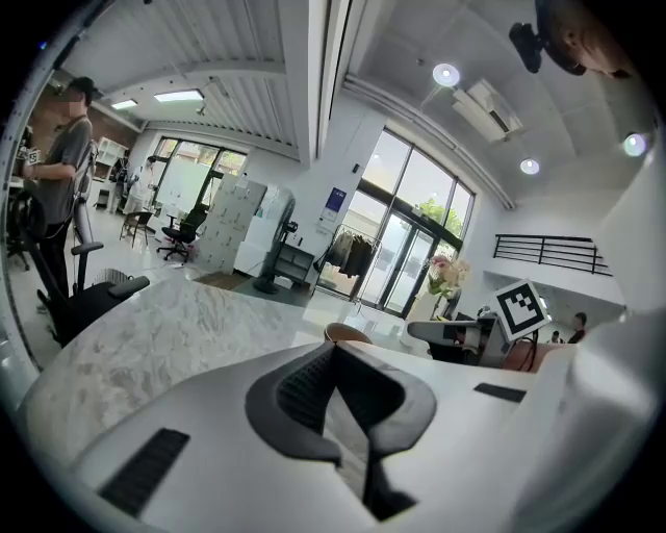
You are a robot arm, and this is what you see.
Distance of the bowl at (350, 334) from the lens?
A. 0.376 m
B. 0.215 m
A

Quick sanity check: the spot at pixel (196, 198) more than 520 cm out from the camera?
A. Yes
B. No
B

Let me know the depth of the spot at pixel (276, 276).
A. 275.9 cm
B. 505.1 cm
A

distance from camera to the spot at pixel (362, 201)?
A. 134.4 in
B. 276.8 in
A

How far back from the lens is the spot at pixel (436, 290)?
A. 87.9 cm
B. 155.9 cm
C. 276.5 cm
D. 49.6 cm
D

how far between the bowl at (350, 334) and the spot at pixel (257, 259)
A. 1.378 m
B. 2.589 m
B

